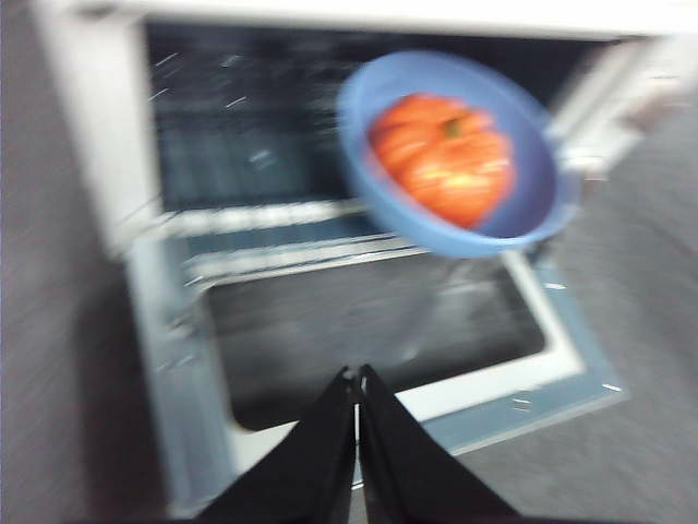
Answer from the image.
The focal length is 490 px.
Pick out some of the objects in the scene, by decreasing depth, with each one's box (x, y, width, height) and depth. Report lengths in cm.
1. blue bowl: [337, 51, 242, 207]; 28.8 cm
2. orange toy pumpkin: [370, 94, 144, 133]; 26.7 cm

